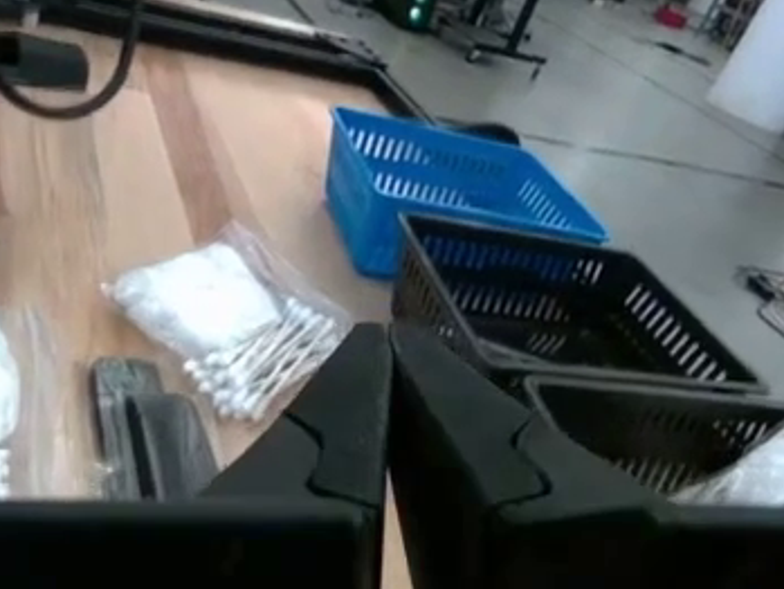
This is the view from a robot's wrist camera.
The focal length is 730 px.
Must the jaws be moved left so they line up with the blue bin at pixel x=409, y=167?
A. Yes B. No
B
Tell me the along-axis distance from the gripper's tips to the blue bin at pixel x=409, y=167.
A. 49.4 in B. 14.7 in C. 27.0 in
B
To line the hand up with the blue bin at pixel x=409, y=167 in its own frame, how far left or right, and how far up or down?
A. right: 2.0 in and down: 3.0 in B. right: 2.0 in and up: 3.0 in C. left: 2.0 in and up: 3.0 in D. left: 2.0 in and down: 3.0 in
A
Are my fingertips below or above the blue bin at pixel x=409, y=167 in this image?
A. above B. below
B
